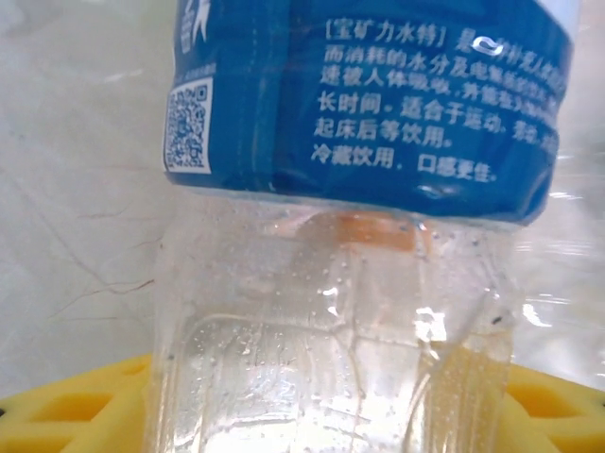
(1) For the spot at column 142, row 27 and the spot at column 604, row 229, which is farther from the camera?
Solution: The spot at column 604, row 229
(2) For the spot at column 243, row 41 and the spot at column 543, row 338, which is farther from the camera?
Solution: The spot at column 543, row 338
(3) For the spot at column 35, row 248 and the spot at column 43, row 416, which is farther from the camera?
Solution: The spot at column 35, row 248
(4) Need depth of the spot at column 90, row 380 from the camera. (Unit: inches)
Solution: About 2.8 inches
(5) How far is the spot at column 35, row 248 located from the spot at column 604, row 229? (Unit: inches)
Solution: About 9.9 inches
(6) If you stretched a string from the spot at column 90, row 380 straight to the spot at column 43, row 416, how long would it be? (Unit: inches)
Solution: About 0.5 inches
